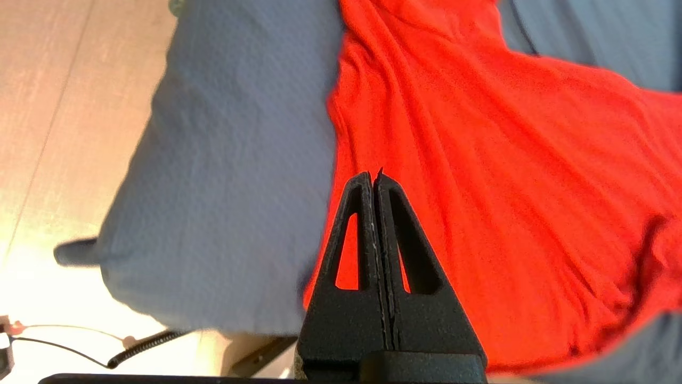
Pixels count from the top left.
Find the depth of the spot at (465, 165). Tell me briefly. Around 34.5 cm.
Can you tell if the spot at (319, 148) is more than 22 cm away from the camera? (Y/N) Y
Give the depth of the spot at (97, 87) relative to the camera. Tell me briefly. It's about 67.0 cm away.
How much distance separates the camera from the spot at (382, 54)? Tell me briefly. The depth is 29.5 cm.
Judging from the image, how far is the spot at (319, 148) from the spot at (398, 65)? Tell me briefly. Just about 10.6 cm.
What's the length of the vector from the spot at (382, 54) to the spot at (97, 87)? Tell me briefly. Just about 63.9 cm.
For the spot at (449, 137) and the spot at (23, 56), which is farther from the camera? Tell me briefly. Looks like the spot at (23, 56).
